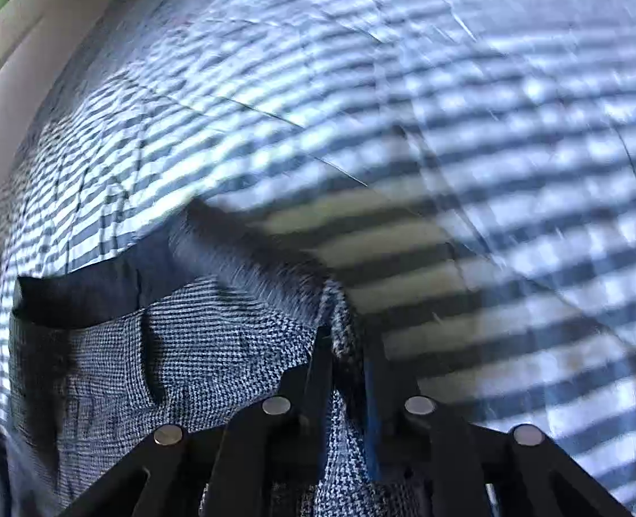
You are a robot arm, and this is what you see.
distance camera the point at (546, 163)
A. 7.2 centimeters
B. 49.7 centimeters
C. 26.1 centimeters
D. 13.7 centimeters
D. 13.7 centimeters
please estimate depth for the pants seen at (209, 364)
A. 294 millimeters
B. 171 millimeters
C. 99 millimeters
B. 171 millimeters
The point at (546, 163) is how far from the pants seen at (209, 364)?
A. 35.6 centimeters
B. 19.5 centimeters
B. 19.5 centimeters
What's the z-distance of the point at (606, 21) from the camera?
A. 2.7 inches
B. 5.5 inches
B. 5.5 inches
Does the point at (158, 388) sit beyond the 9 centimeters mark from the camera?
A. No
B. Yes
B. Yes
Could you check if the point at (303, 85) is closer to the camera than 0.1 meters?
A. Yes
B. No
B. No
